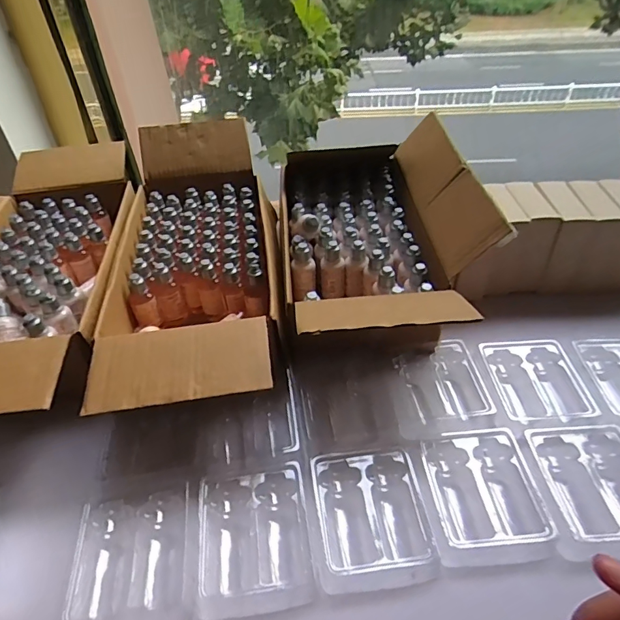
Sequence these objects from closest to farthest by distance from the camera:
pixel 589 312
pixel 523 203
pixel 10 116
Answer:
pixel 523 203
pixel 589 312
pixel 10 116

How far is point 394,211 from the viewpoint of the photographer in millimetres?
578

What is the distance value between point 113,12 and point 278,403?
113.6 centimetres

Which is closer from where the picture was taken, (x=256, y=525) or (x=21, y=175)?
(x=256, y=525)

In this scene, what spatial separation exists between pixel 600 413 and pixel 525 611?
7.34 inches

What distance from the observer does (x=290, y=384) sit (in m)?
0.46

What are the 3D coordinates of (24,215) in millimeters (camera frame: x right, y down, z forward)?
(-392, -130, 612)

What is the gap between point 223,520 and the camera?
364 millimetres

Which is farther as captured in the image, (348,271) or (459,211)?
(348,271)

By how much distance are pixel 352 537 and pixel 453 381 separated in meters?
0.19

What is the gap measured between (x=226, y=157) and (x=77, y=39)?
0.79 m

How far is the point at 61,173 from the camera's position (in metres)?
0.63

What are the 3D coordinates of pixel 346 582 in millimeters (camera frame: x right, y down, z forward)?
(27, 205, 335)

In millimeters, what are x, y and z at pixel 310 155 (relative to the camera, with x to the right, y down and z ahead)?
(0, -219, 629)

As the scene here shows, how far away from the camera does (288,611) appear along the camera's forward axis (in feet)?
1.07

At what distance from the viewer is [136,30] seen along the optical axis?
4.055 feet

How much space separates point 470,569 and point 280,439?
185 mm

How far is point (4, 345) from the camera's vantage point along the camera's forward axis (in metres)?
0.41

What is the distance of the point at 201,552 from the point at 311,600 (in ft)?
0.30

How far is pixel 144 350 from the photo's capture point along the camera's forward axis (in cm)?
39.3

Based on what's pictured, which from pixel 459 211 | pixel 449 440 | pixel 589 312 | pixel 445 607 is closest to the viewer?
pixel 445 607

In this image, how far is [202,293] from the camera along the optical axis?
1.747 feet

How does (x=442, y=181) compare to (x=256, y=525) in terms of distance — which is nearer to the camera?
(x=256, y=525)
